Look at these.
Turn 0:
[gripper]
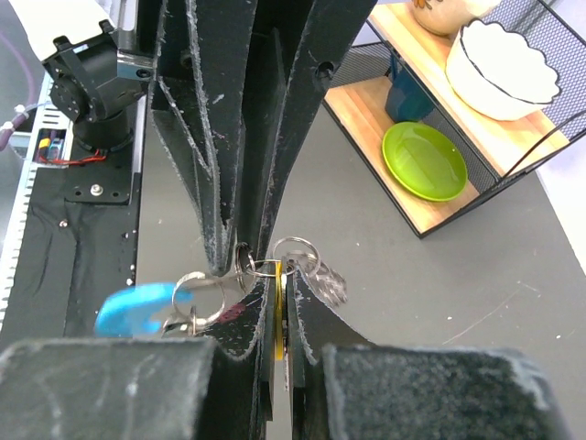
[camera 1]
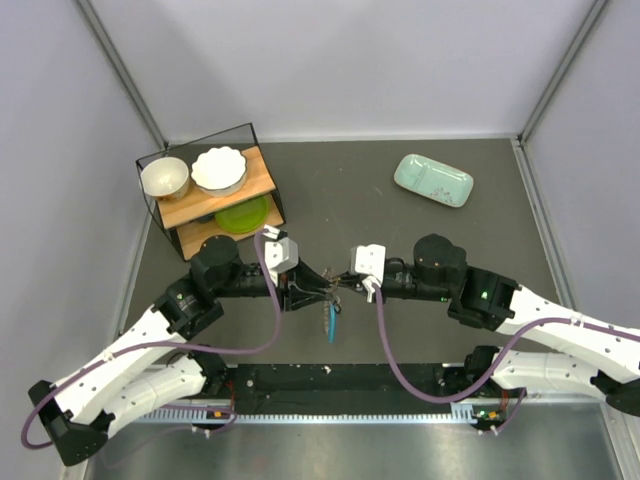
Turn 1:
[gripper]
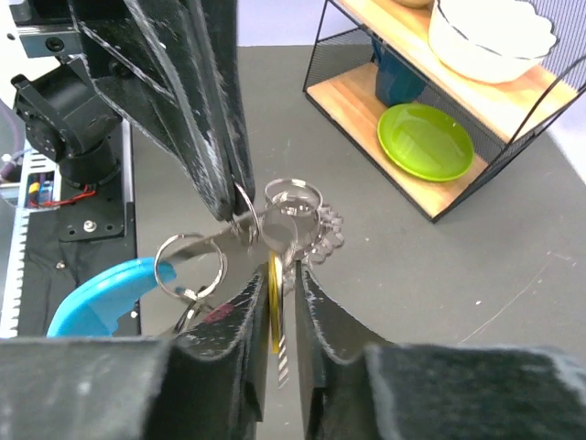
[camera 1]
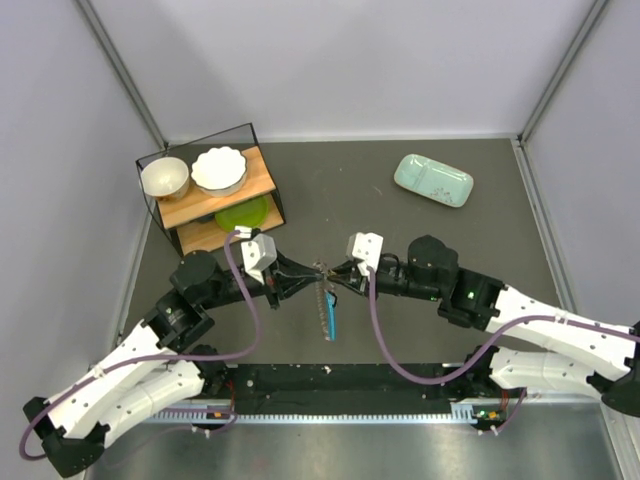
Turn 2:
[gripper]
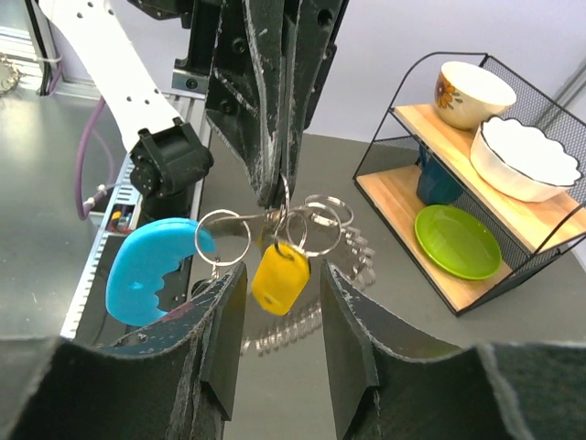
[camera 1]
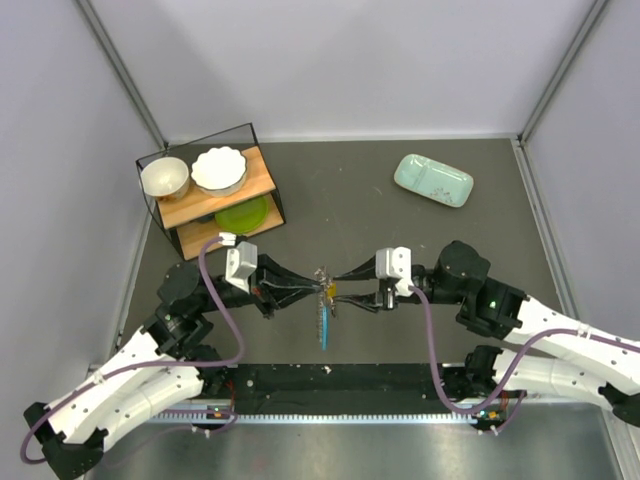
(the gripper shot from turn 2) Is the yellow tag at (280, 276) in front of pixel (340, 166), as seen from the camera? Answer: Yes
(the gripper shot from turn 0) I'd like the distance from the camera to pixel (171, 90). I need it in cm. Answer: Approximately 13.9 cm
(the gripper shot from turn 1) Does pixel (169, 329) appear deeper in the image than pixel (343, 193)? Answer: No
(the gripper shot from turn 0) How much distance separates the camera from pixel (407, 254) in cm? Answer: Approximately 51.7 cm
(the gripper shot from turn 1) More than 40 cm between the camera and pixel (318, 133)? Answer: Yes
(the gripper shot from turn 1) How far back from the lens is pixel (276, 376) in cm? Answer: Approximately 37.5 cm
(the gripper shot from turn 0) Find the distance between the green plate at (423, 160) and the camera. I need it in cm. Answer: Approximately 57.0 cm
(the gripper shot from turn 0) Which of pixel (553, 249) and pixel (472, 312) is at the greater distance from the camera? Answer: Pixel (553, 249)
